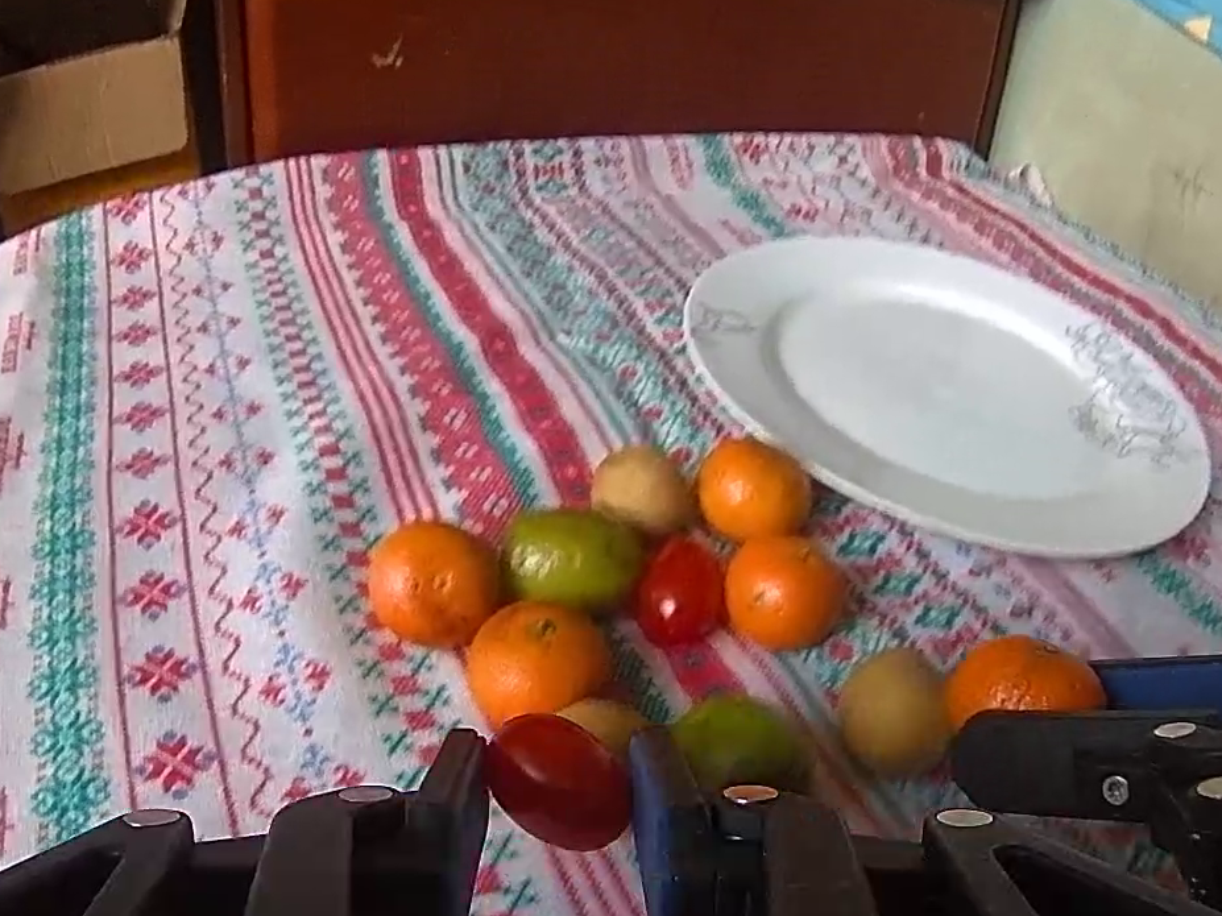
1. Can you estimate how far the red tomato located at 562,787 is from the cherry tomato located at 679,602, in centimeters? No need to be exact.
11 centimeters
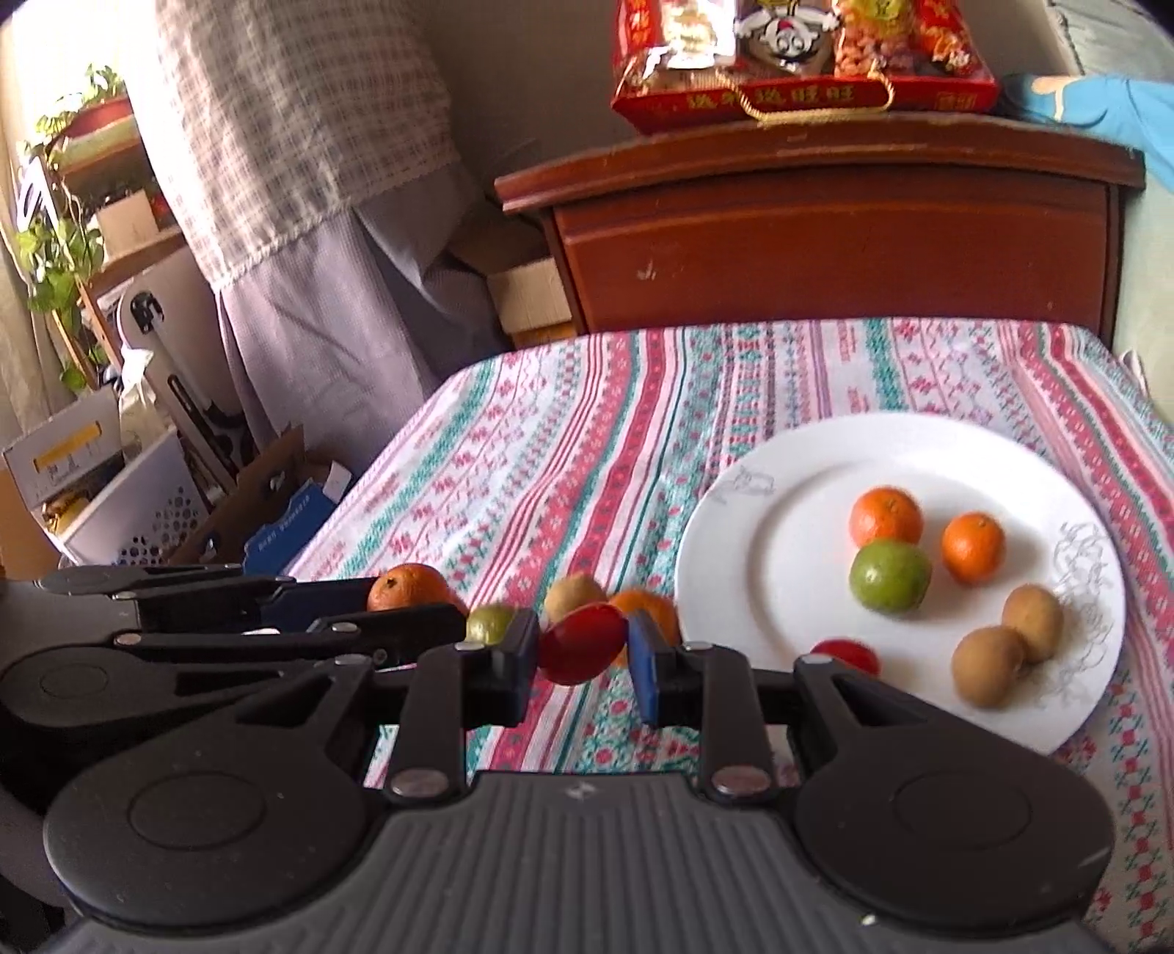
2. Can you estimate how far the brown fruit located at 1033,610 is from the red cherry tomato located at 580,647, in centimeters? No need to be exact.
16 centimeters
